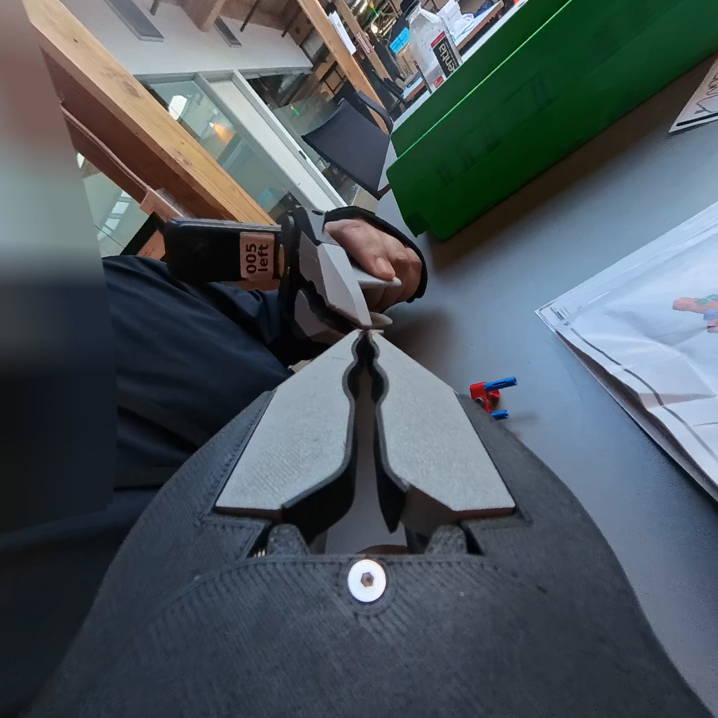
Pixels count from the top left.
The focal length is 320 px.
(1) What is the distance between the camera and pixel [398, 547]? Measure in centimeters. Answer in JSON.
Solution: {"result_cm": 17}
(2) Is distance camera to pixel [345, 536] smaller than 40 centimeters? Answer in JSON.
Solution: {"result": true}
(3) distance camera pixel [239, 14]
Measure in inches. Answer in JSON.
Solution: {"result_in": 196}
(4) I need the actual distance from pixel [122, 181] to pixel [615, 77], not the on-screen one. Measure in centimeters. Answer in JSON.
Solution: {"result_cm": 104}
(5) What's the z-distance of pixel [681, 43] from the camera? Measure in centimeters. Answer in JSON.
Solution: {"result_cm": 24}
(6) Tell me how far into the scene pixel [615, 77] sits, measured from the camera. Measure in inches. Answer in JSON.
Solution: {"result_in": 10}
